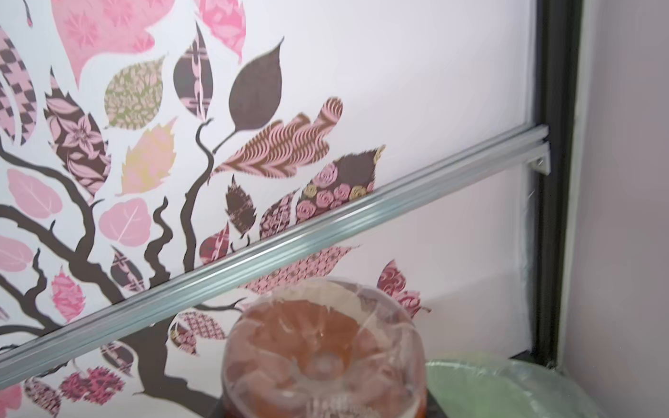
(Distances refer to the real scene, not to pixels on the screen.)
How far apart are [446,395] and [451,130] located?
301 millimetres

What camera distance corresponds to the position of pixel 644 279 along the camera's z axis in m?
0.383

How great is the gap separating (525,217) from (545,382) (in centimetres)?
26.2

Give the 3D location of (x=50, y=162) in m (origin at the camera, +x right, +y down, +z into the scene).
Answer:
(-0.296, -0.045, 0.322)

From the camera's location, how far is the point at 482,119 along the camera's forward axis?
1.339 ft

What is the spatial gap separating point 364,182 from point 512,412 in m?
0.284

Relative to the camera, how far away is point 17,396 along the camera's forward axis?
45.7 cm

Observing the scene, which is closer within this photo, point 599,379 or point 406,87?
point 406,87

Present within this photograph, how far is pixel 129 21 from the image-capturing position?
11.19 inches

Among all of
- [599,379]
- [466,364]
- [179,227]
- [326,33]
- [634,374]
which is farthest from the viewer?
[599,379]

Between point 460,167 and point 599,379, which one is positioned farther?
point 599,379

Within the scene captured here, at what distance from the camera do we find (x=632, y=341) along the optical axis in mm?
435

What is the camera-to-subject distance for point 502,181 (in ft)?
1.538

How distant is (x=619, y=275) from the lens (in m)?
0.416

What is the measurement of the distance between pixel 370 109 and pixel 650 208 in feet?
1.014

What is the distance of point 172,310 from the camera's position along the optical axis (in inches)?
15.46

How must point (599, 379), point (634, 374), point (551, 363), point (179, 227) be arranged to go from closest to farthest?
point (179, 227) < point (634, 374) < point (599, 379) < point (551, 363)

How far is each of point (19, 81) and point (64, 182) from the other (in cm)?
9.7

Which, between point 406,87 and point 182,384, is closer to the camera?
point 406,87

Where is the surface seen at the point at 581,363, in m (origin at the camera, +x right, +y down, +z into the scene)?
(0.422, 0.248, 0.562)

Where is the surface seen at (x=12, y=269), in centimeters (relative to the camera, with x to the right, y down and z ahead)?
(-38.2, 6.8, 36.5)

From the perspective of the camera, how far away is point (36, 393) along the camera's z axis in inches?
18.21

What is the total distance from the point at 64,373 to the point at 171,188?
0.338 metres
